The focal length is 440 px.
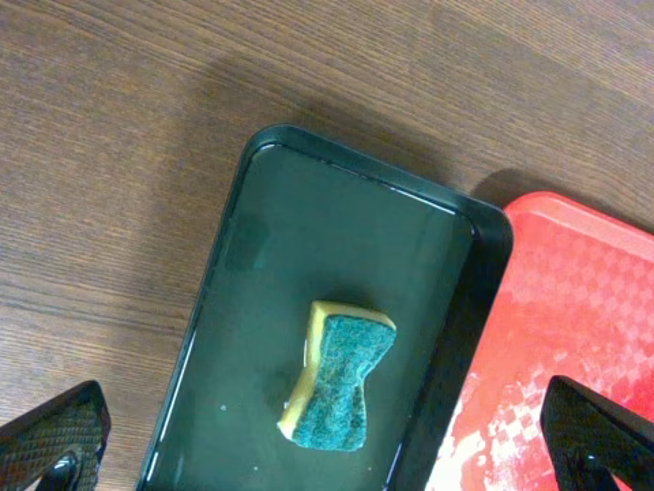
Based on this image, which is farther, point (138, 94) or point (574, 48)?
point (574, 48)

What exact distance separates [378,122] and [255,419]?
0.221 m

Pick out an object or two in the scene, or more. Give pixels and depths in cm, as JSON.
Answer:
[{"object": "sponge", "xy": [334, 382], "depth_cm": 28.7}, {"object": "black tray", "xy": [259, 233], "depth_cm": 28.8}]

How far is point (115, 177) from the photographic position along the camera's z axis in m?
0.264

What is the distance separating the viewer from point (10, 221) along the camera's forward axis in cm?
25.2

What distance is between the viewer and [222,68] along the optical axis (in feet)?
0.898

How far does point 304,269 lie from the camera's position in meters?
0.299

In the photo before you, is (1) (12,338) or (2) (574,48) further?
(2) (574,48)

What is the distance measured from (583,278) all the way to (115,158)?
1.198 feet

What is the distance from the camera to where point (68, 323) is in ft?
0.875

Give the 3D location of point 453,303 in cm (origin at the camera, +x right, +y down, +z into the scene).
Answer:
(9.4, 4.3, 32.9)

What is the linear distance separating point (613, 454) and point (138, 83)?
0.280 m

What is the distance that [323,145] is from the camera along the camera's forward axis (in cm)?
27.3

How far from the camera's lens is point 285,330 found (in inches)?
11.86

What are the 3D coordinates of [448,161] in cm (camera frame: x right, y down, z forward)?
(8.9, -6.1, 32.3)

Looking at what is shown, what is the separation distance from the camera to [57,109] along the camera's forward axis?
25.2 cm

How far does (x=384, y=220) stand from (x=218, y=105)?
133mm

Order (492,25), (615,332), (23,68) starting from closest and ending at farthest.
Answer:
(23,68) → (492,25) → (615,332)
